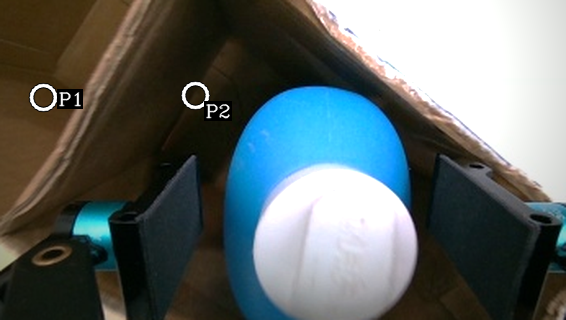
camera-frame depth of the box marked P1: 203mm
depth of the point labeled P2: 250mm
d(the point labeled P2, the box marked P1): 90mm
